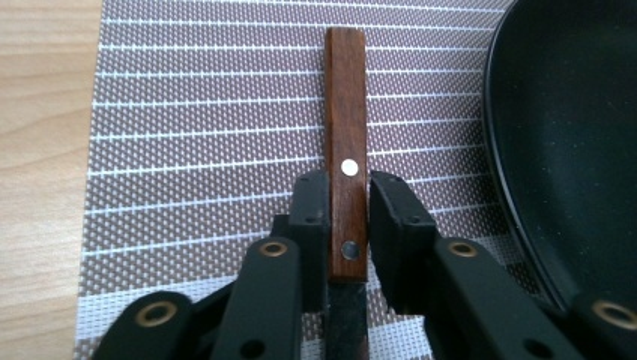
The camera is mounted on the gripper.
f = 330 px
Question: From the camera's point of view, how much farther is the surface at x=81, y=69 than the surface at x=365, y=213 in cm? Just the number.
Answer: 2.3

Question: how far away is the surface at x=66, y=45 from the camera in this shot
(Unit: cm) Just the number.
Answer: 12.0

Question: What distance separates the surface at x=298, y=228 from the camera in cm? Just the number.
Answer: 7.1

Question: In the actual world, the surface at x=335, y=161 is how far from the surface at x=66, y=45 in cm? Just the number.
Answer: 11.0

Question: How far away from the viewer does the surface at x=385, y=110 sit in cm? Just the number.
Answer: 13.4

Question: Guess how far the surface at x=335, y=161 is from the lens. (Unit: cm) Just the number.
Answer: 9.7

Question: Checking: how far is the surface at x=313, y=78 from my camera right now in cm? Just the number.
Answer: 13.3

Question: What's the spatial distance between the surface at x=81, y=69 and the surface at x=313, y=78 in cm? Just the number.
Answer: 8.5

